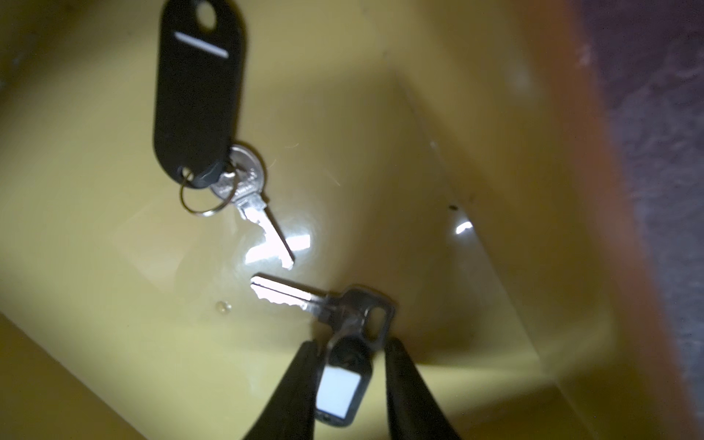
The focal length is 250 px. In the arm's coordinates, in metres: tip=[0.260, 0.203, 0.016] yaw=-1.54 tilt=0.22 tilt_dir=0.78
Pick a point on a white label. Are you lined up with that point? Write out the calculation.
White label: at (336, 390)
Where the gripper would land: (349, 355)
Gap right in the image ≈ -0.005 m
Gap up in the image ≈ -0.014 m
Image right, in the arm's axes = (cos(yaw), sin(yaw)) = (cos(-1.54), sin(-1.54)) = (0.031, -1.000)
Image up, in the arm's axes = (-sin(yaw), cos(yaw)) = (1.000, 0.031)
Move = gap right × image right + gap up × image up = -0.005 × (0.031, -1.000) + (-0.014) × (1.000, 0.031) = (-0.014, 0.005) m
Target = tip + move = (0.260, 0.203) + (-0.014, 0.005) = (0.246, 0.208) m
Distance to move = √((-0.014)² + 0.005²) = 0.015 m
Lined up (within 0.02 m)? 0.015 < 0.02, so yes
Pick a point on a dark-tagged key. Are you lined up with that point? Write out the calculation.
Dark-tagged key: at (201, 55)
Where the gripper would land: (349, 355)
Gap right in the image ≈ -0.039 m
Gap up in the image ≈ 0.095 m
Image right, in the arm's axes = (cos(yaw), sin(yaw)) = (cos(-1.54), sin(-1.54)) = (0.031, -1.000)
Image up, in the arm's axes = (-sin(yaw), cos(yaw)) = (1.000, 0.031)
Move = gap right × image right + gap up × image up = -0.039 × (0.031, -1.000) + 0.095 × (1.000, 0.031) = (0.094, 0.042) m
Target = tip + move = (0.260, 0.203) + (0.094, 0.042) = (0.354, 0.245) m
Distance to move = √(0.094² + 0.042²) = 0.103 m
Lined up (within 0.02 m)? 0.103 ≥ 0.02, so no
